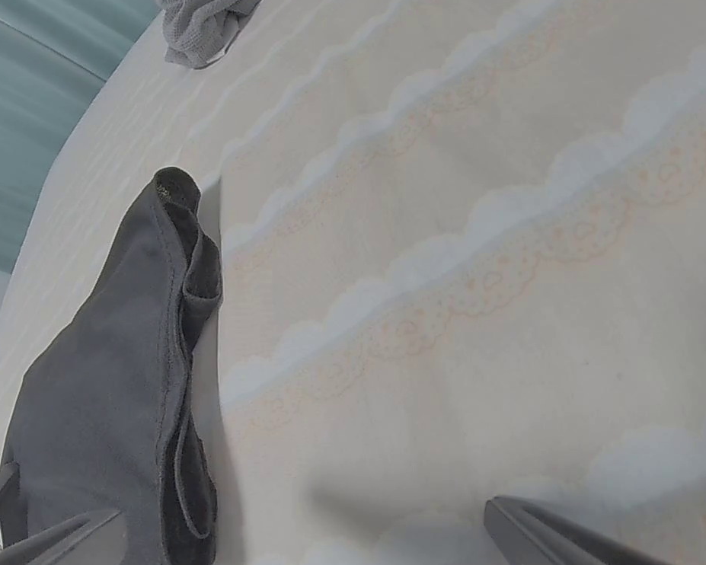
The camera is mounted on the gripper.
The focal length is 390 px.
farther-by pixel (356,96) vs pixel (525,547) (centimetres) ... 11.5
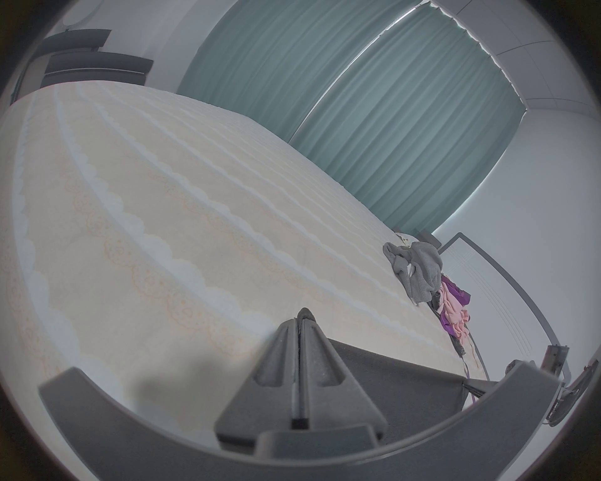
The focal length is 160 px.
farther-by pixel (360,243) vs pixel (330,274) (centimetres) ... 17.1
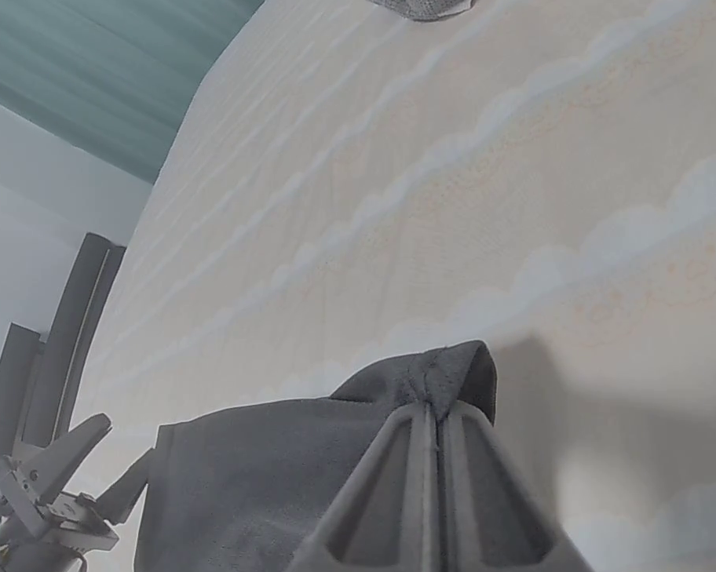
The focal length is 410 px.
farther-by pixel (88,79) vs pixel (673,466) (centimetres) ... 166.9
